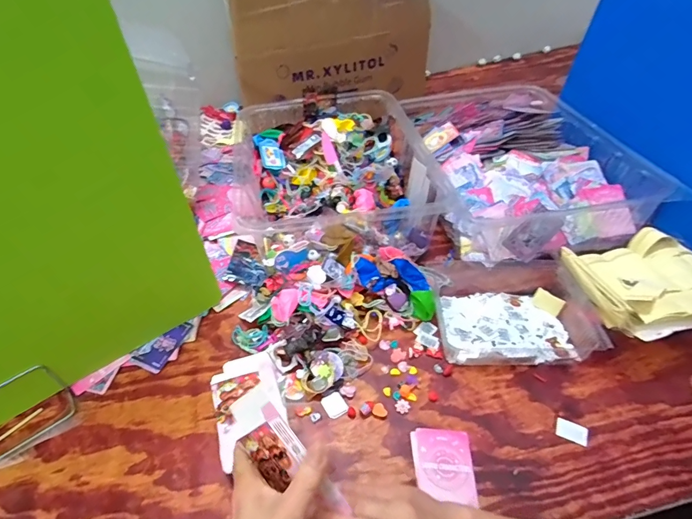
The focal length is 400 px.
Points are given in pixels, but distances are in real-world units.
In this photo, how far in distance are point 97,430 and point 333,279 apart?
1.288ft

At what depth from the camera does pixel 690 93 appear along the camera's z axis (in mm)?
442

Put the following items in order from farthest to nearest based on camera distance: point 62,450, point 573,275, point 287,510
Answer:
point 573,275, point 62,450, point 287,510

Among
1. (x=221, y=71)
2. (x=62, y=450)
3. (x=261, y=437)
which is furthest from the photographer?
(x=221, y=71)

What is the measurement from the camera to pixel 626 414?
52.8 cm

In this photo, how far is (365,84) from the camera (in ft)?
3.412

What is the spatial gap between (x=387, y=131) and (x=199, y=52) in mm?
756

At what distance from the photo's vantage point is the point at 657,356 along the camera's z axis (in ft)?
1.947

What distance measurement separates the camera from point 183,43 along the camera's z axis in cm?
118.0

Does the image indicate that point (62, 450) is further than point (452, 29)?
No

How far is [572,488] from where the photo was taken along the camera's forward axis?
0.471 meters

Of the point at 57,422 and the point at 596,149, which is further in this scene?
the point at 596,149

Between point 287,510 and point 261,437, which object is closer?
point 287,510

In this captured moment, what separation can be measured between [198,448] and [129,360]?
0.187 meters

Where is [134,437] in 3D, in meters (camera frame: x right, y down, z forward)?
(-0.281, 0.235, 0.505)

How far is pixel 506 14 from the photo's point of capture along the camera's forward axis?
1195 mm

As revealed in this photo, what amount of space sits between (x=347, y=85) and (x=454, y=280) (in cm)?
61.9

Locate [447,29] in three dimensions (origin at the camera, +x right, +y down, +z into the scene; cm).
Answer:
(33.4, -77.4, 138.0)

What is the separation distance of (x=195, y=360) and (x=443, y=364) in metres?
0.362

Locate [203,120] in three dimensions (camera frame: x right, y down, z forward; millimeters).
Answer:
(-418, -406, 1133)

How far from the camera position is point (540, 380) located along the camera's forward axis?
558mm

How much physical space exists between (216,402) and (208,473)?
0.272 ft

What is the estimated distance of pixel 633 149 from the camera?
0.708 meters
